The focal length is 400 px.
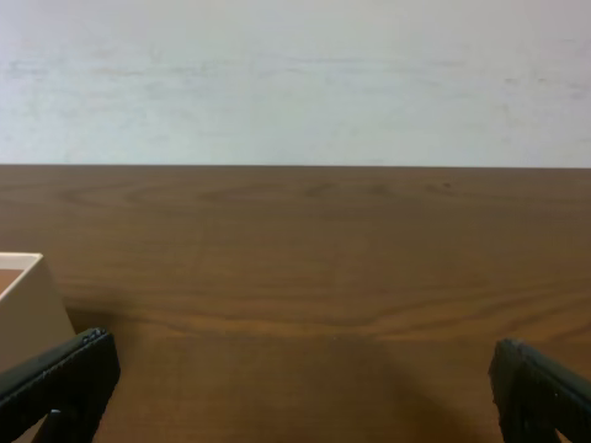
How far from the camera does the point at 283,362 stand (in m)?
0.30

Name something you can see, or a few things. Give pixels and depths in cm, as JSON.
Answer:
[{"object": "box wall", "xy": [14, 323], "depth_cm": 21.9}, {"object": "white wall", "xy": [305, 74], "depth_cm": 53.8}]

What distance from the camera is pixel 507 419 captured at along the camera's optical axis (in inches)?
3.42

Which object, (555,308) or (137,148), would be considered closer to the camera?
(555,308)

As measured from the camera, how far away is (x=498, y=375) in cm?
9.1

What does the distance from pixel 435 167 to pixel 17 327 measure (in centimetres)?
54.9

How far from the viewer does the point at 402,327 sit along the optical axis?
32.9 centimetres

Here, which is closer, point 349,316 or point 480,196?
point 349,316

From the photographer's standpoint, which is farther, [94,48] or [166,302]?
[94,48]

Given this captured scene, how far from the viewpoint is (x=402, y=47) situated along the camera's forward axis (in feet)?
1.69

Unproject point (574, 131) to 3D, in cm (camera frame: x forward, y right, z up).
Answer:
(56.8, 40.5, 13.1)

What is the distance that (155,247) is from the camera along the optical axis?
43.1 cm

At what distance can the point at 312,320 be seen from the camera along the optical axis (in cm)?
33.7

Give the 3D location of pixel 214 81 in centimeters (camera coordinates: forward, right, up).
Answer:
(54.7, -11.0, 19.1)

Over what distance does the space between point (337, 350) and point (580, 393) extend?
0.25 meters

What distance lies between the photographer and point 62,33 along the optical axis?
20.61 inches

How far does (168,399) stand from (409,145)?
46.7 centimetres

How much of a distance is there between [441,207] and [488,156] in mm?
160
